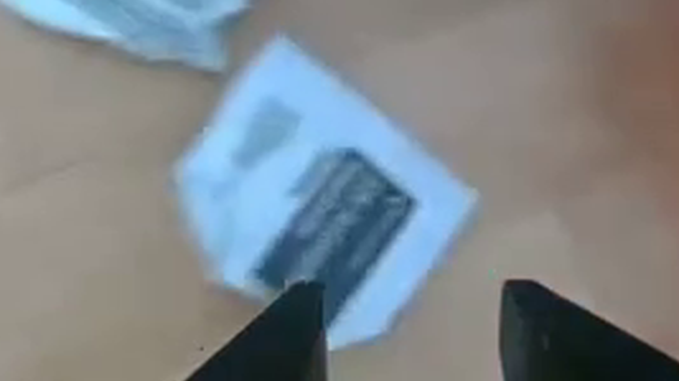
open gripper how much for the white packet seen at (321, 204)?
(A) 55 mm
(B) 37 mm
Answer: A
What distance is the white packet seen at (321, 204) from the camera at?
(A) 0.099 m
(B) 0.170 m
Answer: B
